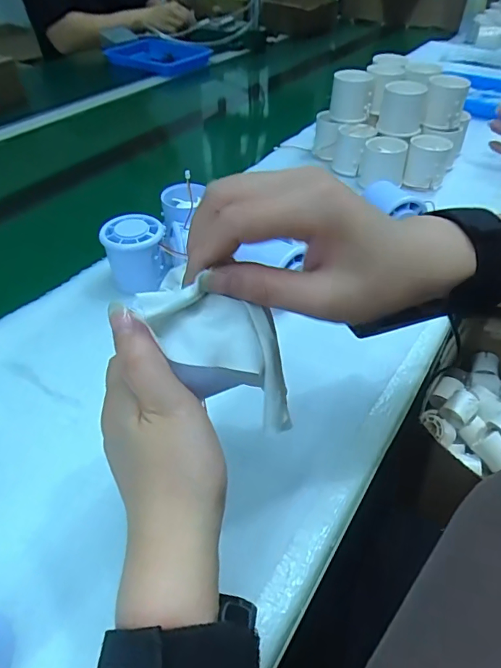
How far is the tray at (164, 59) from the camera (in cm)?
106.8
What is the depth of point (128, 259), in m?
0.396
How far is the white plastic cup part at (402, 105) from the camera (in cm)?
58.5
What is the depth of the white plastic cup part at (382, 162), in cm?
58.6
